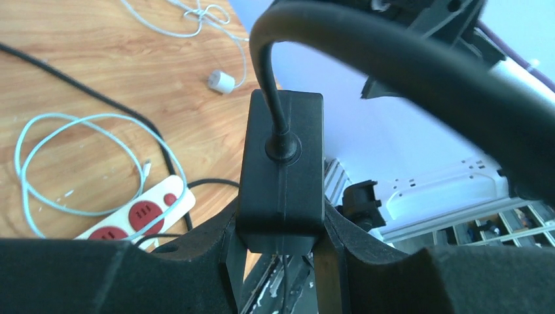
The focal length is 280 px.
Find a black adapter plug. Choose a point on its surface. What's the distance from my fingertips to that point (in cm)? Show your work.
Where the fingertips would meet: at (281, 195), depth ~ 14.9 cm
Black adapter plug: at (280, 209), depth ~ 9.7 cm
Ahead = object depth - fingertip depth = 9.7 - 14.9 = -5.2 cm
Right of the fingertips ~ 0.0 cm
Down from the fingertips ~ -0.1 cm
Total distance = sqrt(ahead**2 + right**2 + down**2) = sqrt((-5.2)**2 + 0.0**2 + (-0.1)**2) = 5.2 cm
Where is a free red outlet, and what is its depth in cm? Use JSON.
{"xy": [116, 232], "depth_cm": 25.4}
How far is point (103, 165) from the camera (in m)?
0.307
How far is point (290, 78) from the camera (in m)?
0.828
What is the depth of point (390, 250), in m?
0.074
